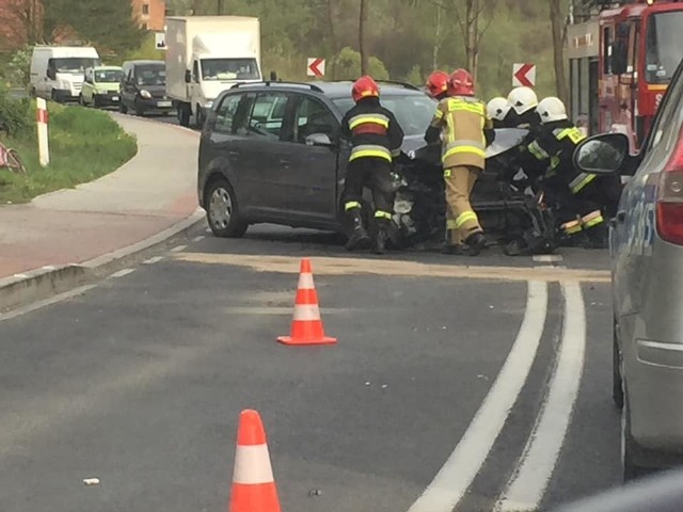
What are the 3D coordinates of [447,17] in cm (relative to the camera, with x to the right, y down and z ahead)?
(503, -1129, 6900)

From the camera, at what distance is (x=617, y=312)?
19.3 feet

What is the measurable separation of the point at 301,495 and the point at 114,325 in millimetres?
4813

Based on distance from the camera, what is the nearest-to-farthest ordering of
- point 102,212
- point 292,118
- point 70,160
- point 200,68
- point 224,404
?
point 224,404 → point 292,118 → point 102,212 → point 70,160 → point 200,68

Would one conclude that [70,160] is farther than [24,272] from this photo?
Yes

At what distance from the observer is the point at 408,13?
72312mm

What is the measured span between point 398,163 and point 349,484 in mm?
8637

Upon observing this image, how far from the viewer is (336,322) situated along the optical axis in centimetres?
1056

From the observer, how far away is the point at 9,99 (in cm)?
2788

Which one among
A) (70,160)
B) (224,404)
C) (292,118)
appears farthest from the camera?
(70,160)

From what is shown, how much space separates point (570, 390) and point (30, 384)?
10.1 feet

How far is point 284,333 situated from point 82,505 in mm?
4372

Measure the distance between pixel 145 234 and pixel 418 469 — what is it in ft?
34.4

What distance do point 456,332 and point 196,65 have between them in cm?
3200

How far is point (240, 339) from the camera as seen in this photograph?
32.4 feet

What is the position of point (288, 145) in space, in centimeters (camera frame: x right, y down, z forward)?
(-56, -118, 1551)

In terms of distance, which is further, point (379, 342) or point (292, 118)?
point (292, 118)

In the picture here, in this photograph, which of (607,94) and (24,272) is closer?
(24,272)

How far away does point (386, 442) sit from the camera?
6.82 metres

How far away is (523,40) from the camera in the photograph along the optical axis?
69.5 metres

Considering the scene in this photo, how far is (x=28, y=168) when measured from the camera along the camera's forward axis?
2330 cm

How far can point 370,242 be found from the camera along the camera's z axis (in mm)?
14547

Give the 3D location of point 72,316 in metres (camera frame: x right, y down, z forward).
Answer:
(-2.03, 0.46, 11.00)
